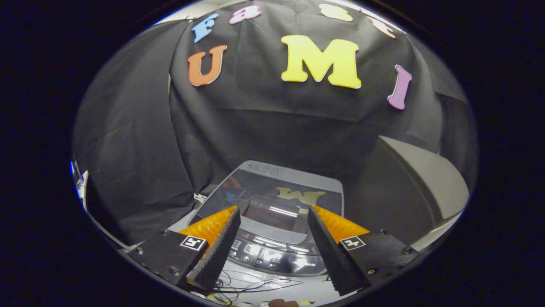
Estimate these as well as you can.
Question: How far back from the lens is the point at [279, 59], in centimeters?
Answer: Looks like 47.6 centimeters.

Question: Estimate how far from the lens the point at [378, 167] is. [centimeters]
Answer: Somewhere near 26.4 centimeters.

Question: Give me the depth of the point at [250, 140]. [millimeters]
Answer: 756 millimeters.

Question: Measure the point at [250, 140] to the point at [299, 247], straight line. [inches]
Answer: Estimated: 25.5 inches.

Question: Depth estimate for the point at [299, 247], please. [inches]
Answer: The point at [299, 247] sits about 8.7 inches away.

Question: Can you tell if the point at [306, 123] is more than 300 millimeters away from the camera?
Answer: yes

